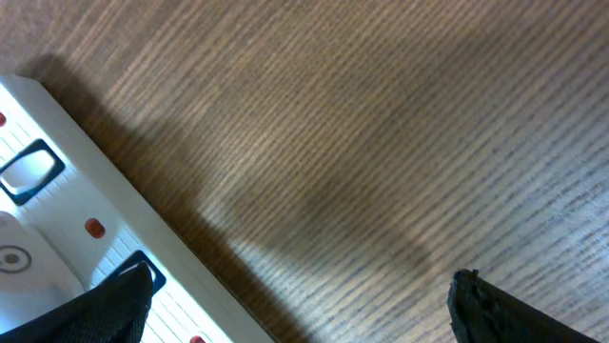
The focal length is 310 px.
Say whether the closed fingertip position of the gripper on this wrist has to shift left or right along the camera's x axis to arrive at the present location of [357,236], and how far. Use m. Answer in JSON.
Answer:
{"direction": "right", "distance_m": 0.020}

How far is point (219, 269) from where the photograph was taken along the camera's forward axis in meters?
0.123

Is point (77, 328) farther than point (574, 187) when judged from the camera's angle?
No

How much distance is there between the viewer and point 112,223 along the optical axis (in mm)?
107

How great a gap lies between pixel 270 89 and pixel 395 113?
0.045m

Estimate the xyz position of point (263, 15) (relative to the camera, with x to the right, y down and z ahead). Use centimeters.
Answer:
(-1.4, -5.6, 11.2)

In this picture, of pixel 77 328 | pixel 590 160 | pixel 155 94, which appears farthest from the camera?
pixel 155 94

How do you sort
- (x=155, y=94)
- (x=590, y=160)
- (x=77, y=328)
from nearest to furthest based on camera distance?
(x=77, y=328), (x=590, y=160), (x=155, y=94)

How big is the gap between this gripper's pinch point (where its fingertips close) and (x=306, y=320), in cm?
3.2

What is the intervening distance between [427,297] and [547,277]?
0.038 m

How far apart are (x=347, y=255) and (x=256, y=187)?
4.2 centimetres

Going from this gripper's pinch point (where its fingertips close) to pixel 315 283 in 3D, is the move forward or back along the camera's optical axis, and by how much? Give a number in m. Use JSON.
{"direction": "forward", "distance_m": 0.021}

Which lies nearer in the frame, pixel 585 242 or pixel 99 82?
pixel 585 242

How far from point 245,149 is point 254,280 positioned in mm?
51

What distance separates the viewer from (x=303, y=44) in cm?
11.0

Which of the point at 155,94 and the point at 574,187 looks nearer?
the point at 574,187

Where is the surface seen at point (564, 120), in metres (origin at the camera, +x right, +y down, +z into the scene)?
(0.082, -0.016, 0.096)

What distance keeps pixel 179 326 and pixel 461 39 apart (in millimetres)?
134

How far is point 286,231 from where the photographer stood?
0.116 metres

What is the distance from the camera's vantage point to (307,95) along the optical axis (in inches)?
4.38

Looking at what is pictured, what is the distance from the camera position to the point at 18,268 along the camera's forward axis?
8.3cm

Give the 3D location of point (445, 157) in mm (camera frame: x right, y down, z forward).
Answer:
(48, -4, 103)

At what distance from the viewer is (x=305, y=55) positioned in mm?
110

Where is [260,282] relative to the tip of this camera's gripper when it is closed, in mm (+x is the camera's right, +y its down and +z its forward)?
(-16, 9, 25)

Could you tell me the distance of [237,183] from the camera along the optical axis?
119 mm

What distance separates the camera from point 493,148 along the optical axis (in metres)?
0.100

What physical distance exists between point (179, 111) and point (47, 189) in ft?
0.171
